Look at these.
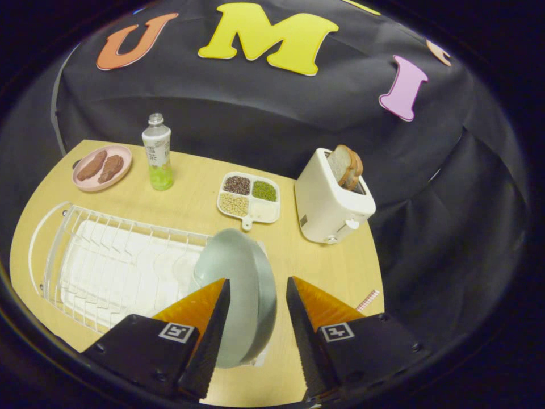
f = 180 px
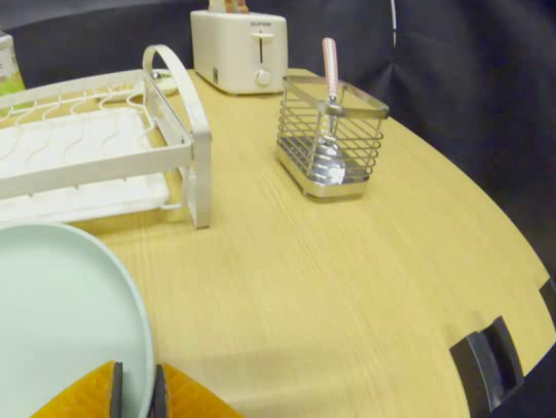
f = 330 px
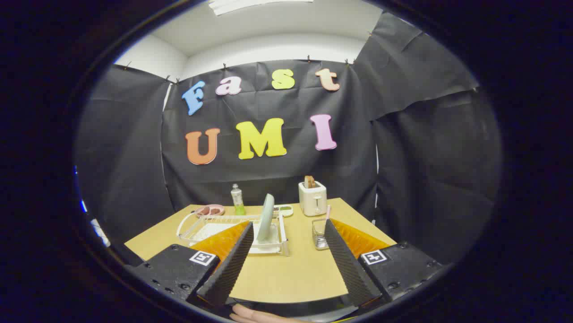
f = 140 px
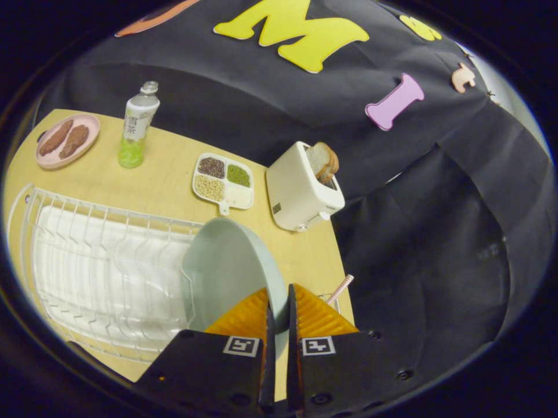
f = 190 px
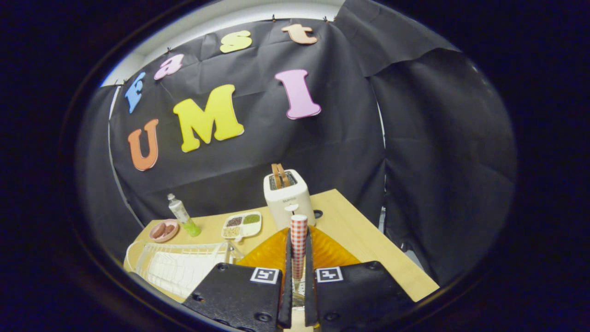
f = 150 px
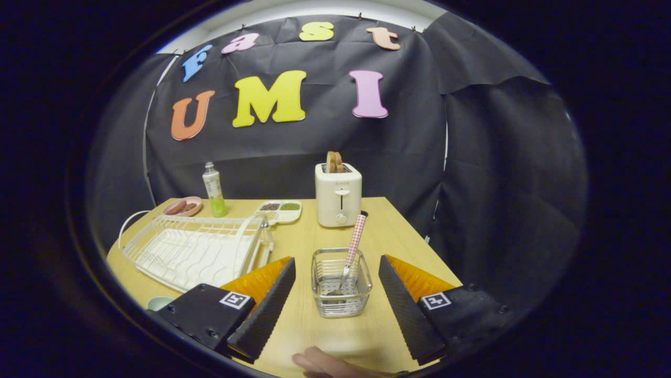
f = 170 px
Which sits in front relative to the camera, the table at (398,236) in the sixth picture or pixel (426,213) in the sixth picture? The table at (398,236) in the sixth picture
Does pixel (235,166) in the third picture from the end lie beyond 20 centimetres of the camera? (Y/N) Y
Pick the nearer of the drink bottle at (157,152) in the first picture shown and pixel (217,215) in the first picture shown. The drink bottle at (157,152) in the first picture shown
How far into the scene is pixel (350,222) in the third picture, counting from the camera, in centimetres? 57.4 centimetres
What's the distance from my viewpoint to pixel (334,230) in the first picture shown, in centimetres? 39.7 centimetres
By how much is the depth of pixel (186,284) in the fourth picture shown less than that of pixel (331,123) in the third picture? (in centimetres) 77.3 centimetres
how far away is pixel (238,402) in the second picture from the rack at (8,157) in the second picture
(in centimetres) 37.6 centimetres
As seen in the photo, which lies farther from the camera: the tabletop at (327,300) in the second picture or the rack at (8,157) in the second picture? The rack
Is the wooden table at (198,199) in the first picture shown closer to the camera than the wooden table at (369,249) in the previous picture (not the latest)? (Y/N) N
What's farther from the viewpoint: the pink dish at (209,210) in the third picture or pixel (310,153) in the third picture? Pixel (310,153) in the third picture
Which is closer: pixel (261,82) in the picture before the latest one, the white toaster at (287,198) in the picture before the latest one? The white toaster at (287,198) in the picture before the latest one
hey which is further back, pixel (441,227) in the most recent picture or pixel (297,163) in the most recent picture Pixel (441,227) in the most recent picture
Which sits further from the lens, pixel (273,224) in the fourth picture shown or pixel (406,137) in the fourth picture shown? Pixel (406,137) in the fourth picture shown
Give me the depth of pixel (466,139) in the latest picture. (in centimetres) 59.4 centimetres
